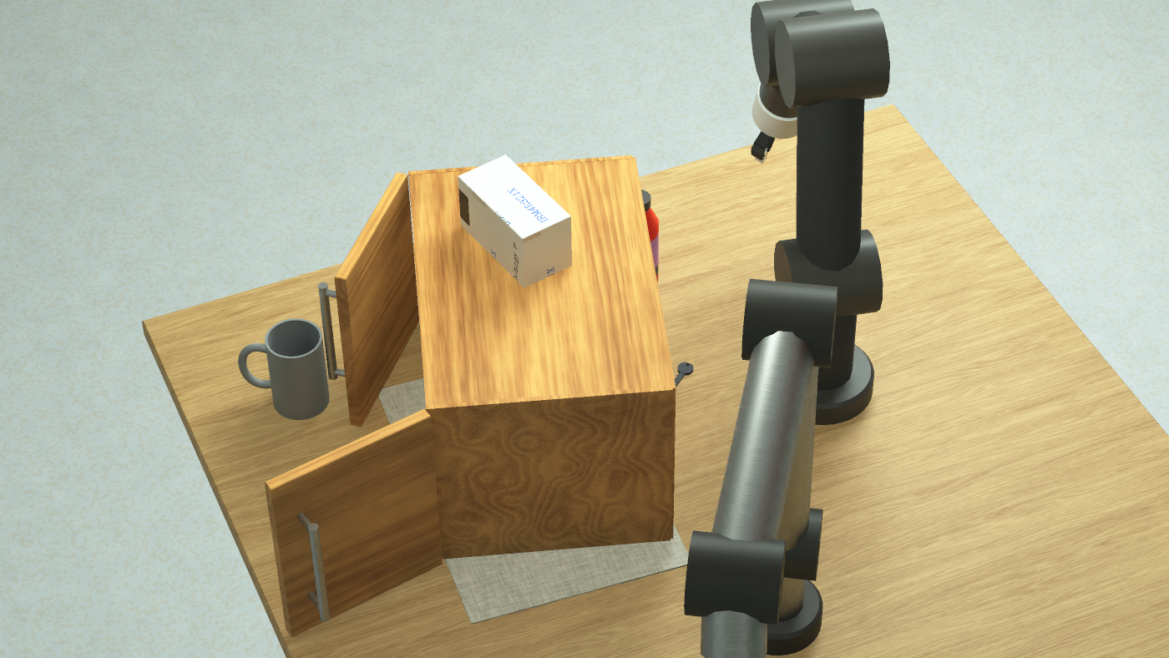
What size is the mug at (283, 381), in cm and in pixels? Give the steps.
Actual size: about 11.3 cm
Endpoints: (277, 323), (288, 417)
Size in the image = sqrt((288 - 277)^2 + (417 - 323)^2) = 95 px
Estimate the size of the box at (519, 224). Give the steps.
Actual size: about 15.4 cm
Endpoints: (467, 172), (563, 268)
Size in the image = sqrt((563 - 467)^2 + (268 - 172)^2) = 136 px
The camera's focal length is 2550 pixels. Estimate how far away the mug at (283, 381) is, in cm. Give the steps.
Depth = focal length * actual size / size in the image = 2550 * 11.3 / 95 = 303.3 cm
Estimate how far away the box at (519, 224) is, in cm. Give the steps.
Depth = focal length * actual size / size in the image = 2550 * 15.4 / 136 = 288.8 cm
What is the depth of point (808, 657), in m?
2.77
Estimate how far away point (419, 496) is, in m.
2.77
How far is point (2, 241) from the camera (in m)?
4.51
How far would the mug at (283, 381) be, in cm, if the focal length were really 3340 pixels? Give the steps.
Depth = focal length * actual size / size in the image = 3340 * 11.3 / 95 = 397.3 cm
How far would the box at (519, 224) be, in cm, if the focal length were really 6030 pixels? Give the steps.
Depth = focal length * actual size / size in the image = 6030 * 15.4 / 136 = 682.8 cm
